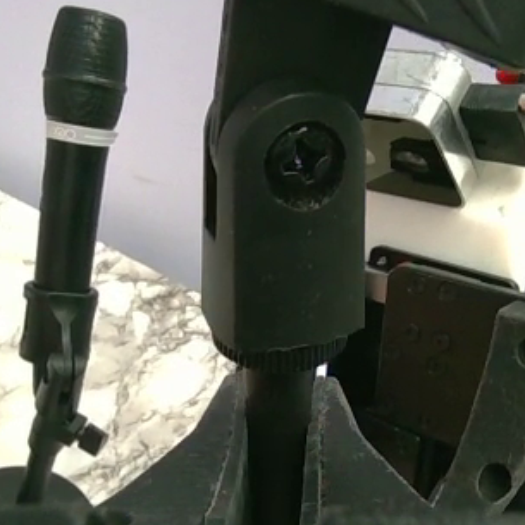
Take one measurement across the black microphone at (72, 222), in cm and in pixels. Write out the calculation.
Real size: about 25.4 cm
Edges: (60, 450), (85, 8)
Size in pixels = sqrt((85 - 60)^2 + (450 - 8)^2) = 443 px
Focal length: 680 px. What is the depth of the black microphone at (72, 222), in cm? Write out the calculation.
Depth = focal length * real size / size in pixels = 680 * 25.4 / 443 = 39.0 cm
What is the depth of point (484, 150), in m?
0.18
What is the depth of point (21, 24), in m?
0.70
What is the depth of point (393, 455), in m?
0.20
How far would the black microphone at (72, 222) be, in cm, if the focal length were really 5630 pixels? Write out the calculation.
Depth = focal length * real size / size in pixels = 5630 * 25.4 / 443 = 322.8 cm
